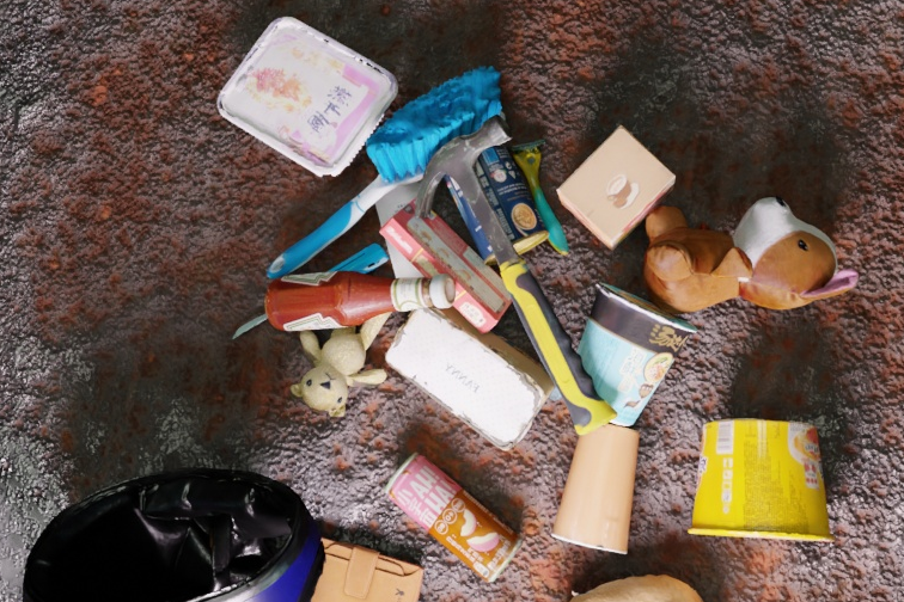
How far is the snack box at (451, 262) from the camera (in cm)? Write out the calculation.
Edges: (395, 213), (502, 316)
Physical size across the view ≈ 15.6 cm
Apparent size = √((502 − 395)² + (316 − 213)²) = 149 px
Focal length ≈ 1100 px
Distance from the camera = focal length × physical size ÷ apparent size = 1100 × 15.6 ÷ 149 = 115.2 cm
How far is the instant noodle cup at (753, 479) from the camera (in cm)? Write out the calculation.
Edges: (691, 511), (828, 511)
Physical size across the view ≈ 13.2 cm
Apparent size = 828 − 691 = 137 px
Distance from the camera = focal length × physical size ÷ apparent size = 1100 × 13.2 ÷ 137 = 106.0 cm
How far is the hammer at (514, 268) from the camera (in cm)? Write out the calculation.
Edges: (466, 135), (581, 434)
Physical size across the view ≈ 32.0 cm
Apparent size = √((581 − 466)² + (434 − 135)²) = 320 px
Distance from the camera = focal length × physical size ÷ apparent size = 1100 × 32.0 ÷ 320 = 110.0 cm
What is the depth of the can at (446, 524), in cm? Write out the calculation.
Edges: (397, 469), (509, 563)
Physical size across the view ≈ 15.2 cm
Apparent size = √((509 − 397)² + (563 − 469)²) = 146 px
Distance from the camera = focal length × physical size ÷ apparent size = 1100 × 15.2 ÷ 146 = 114.5 cm
